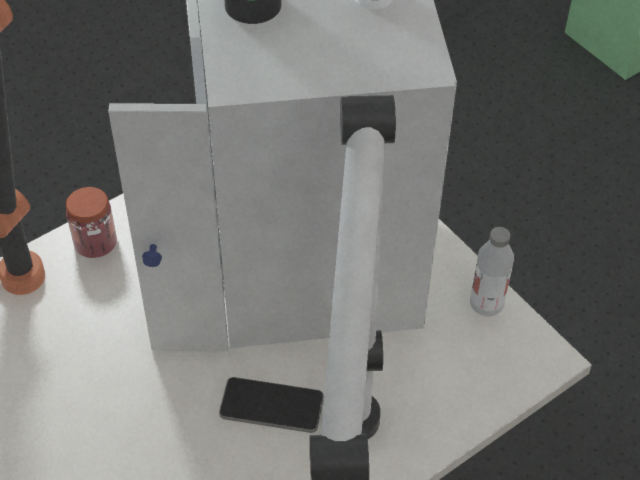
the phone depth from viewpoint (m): 1.86
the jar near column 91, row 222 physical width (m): 0.07
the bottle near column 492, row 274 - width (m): 0.06
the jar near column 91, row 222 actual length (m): 0.12
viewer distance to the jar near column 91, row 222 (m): 1.96
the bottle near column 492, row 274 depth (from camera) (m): 1.88
